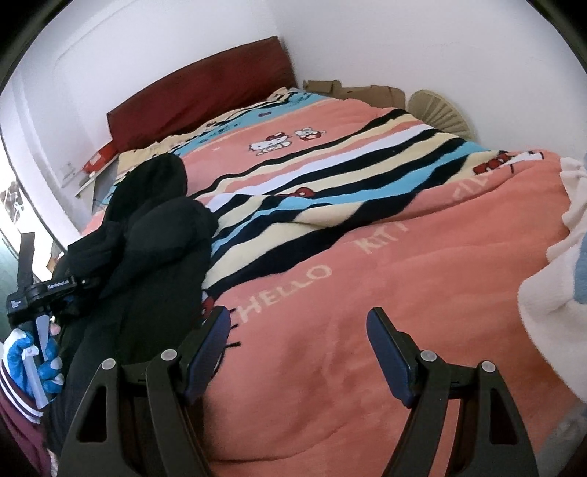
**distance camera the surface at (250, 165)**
61.5 cm.

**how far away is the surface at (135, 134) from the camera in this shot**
121.0 cm.

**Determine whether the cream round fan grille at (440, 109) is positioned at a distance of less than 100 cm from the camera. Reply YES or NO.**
YES.

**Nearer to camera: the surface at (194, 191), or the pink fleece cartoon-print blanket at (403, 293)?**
The pink fleece cartoon-print blanket at (403, 293).

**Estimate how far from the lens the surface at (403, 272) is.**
20.9 cm.

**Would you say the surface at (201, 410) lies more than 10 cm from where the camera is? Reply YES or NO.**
YES.

